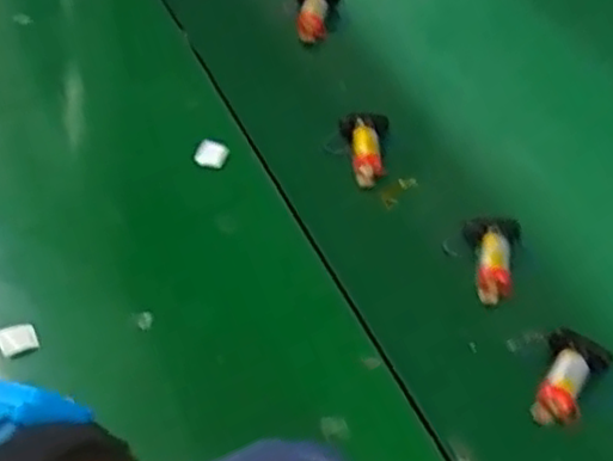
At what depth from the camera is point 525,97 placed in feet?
2.109

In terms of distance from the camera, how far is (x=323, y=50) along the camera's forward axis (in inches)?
24.34

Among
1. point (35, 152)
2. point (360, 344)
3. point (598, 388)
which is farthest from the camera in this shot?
point (598, 388)

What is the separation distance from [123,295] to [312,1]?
28.3 cm

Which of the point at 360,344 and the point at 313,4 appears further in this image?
the point at 313,4

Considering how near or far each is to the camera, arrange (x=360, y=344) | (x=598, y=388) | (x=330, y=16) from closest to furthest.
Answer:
(x=360, y=344), (x=598, y=388), (x=330, y=16)

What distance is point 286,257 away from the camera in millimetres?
467

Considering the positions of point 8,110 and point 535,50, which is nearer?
point 8,110

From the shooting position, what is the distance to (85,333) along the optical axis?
44.4 cm

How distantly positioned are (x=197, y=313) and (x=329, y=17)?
286 mm

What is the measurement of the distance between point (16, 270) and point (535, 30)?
46.4 centimetres

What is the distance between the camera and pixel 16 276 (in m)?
0.461

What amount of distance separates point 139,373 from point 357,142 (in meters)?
0.198

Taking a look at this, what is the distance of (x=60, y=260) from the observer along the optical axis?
466 millimetres

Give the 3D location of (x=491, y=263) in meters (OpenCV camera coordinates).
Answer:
(0.105, 0.019, 0.470)

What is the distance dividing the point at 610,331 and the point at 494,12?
0.299 metres

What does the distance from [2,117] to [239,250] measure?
19.0cm

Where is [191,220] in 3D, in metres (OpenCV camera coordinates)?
(-0.068, -0.006, 0.484)

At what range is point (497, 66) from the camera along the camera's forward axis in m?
0.668

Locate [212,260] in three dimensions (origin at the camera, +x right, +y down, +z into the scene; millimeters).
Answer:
(-54, 17, 467)

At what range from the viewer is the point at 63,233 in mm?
475

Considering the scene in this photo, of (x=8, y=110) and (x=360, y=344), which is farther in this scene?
(x=8, y=110)

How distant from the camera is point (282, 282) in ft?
1.510
